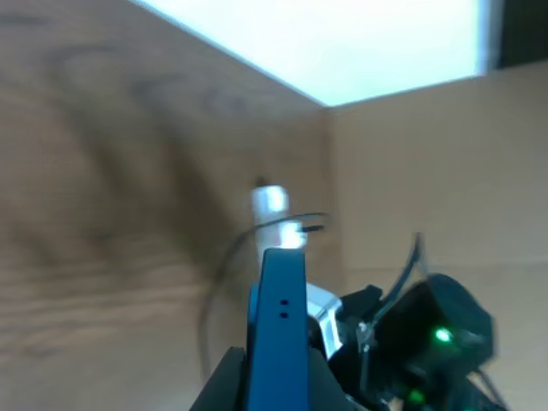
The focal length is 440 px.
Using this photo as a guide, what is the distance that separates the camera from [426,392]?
0.328 metres

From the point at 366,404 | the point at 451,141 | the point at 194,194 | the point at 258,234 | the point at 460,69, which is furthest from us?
the point at 451,141

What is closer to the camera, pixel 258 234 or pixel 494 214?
pixel 258 234

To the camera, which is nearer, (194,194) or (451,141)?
(194,194)

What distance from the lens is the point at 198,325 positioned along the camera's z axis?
0.538 m

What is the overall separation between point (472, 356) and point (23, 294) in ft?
1.123

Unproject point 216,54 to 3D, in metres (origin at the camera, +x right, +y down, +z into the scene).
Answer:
(-0.084, -0.222, 0.647)

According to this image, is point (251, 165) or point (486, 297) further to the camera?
point (486, 297)

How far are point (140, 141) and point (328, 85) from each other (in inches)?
21.04

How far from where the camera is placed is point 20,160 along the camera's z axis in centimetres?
35.1

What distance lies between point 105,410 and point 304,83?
0.687m

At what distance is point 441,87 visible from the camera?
0.974m

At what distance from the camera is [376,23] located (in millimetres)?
629

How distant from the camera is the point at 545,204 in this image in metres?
0.883

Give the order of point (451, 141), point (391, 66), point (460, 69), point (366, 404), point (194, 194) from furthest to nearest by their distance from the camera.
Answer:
point (451, 141)
point (460, 69)
point (391, 66)
point (194, 194)
point (366, 404)

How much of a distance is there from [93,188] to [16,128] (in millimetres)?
86

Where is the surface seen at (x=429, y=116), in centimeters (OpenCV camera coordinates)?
(35.1, -20.2, 98.8)

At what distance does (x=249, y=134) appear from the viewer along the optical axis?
0.716 m

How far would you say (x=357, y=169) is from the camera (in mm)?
1071

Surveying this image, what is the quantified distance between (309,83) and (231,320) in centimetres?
51.1

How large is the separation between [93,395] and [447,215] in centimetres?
82.2

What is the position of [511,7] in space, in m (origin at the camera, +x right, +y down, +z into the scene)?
(0.433, -0.362, 0.795)

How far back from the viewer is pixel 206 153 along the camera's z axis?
0.594 metres
